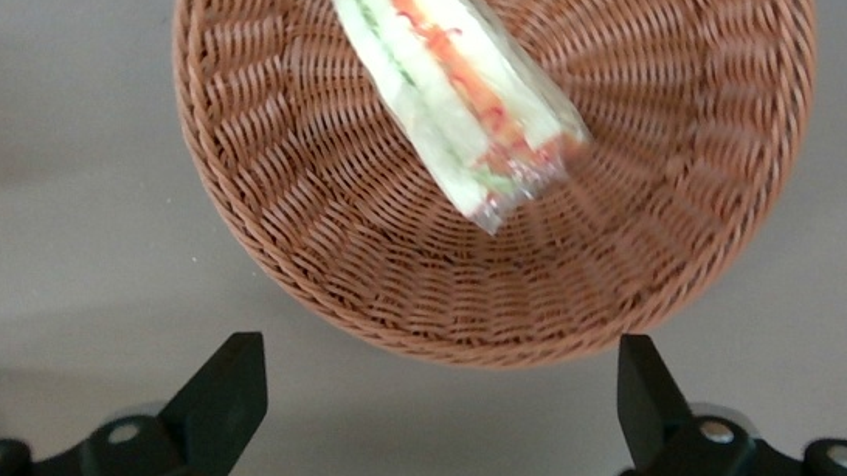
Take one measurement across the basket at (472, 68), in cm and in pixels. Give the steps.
Real span ≈ 28.8 cm
Endpoints: (176, 68), (812, 68)
Span in pixels = 812 - 176 = 636 px
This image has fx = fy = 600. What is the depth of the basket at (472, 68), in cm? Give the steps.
Distance from the camera = focal length * real span / span in pixels = 600 * 28.8 / 636 = 27.2 cm
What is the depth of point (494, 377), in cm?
37.3
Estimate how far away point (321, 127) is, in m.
0.324
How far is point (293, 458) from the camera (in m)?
0.390
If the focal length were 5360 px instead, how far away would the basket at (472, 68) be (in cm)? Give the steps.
Distance from the camera = focal length * real span / span in pixels = 5360 * 28.8 / 636 = 242.7 cm
